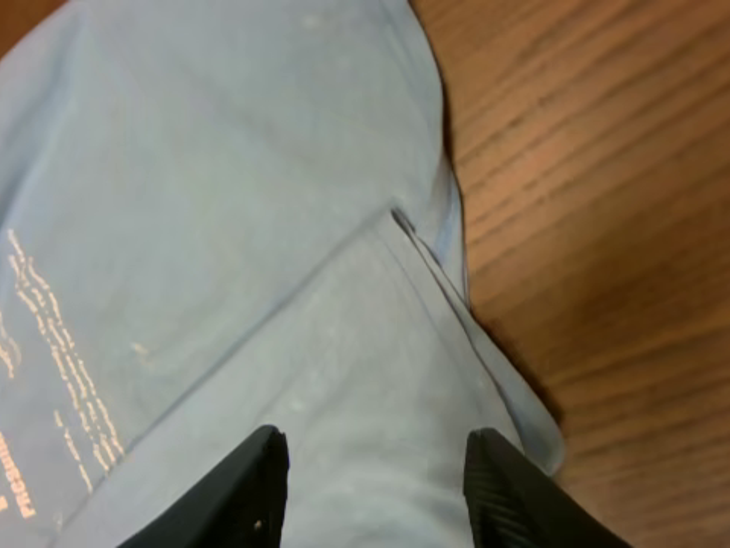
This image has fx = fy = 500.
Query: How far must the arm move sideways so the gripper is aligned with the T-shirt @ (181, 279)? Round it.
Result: Left by 4 inches
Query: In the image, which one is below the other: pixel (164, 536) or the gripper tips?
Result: Pixel (164, 536)
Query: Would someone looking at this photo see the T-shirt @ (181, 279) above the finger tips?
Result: Yes
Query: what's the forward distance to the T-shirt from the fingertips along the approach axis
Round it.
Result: 6 inches
